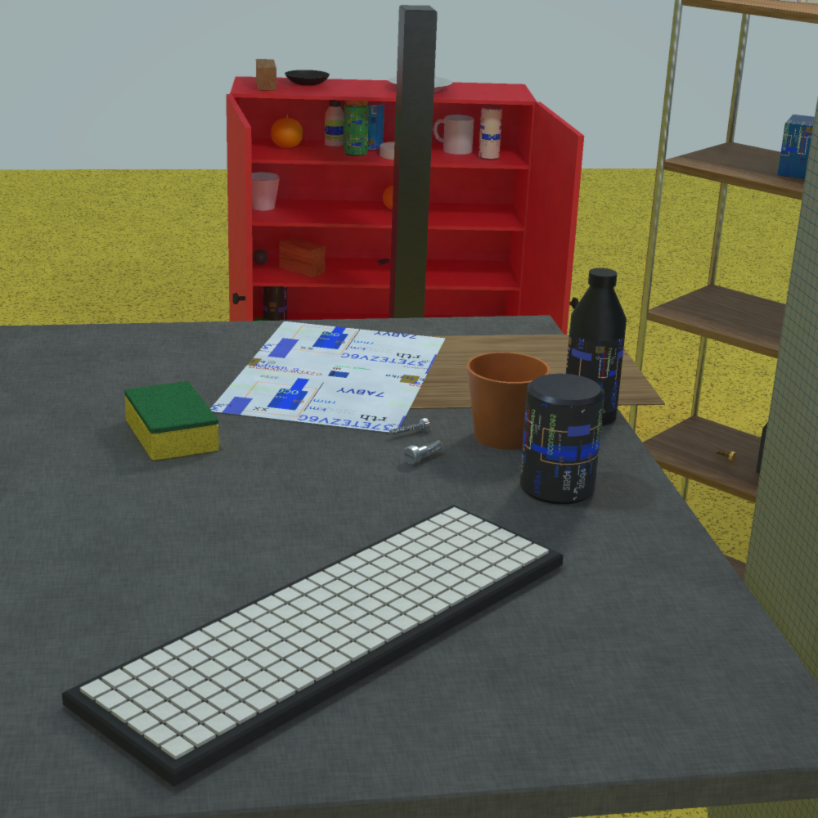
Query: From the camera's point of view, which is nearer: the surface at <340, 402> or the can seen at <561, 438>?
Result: The can seen at <561, 438>, by the look of it.
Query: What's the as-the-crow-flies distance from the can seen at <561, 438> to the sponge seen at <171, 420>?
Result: approx 0.39 m
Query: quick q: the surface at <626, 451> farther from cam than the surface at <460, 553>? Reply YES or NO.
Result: YES
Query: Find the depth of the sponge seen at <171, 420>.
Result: Maybe 1.41 m.
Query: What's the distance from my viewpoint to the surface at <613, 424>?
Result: Approximately 1.53 m.
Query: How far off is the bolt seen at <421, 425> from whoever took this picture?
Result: Approximately 1.49 m.
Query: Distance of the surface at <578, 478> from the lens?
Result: Roughly 1.34 m from the viewpoint.
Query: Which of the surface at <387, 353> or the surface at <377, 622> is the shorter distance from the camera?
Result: The surface at <377, 622> sits closer.
